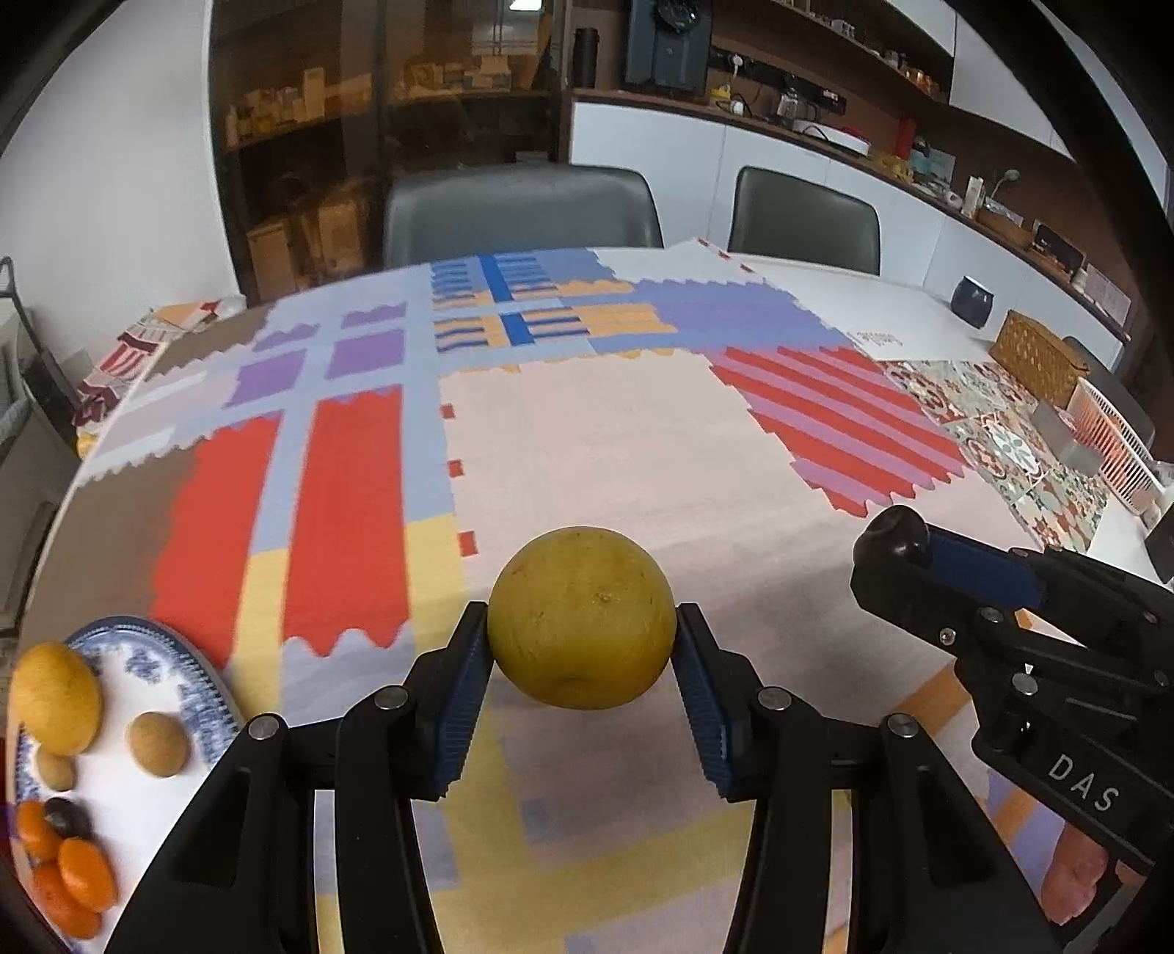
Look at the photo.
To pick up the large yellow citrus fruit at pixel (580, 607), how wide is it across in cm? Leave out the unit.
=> 4.5
